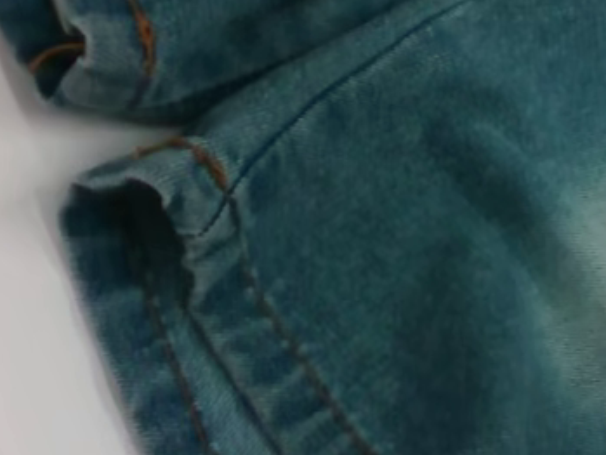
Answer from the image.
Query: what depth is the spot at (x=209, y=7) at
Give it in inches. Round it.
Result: about 9 in
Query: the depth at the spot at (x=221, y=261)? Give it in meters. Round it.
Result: about 0.23 m
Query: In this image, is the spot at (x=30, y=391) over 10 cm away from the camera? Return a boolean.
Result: true
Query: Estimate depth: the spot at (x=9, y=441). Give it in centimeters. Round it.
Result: about 21 cm
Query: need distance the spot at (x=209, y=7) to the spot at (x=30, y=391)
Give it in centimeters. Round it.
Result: about 9 cm
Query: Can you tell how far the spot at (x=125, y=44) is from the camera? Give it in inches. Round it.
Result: about 9 in
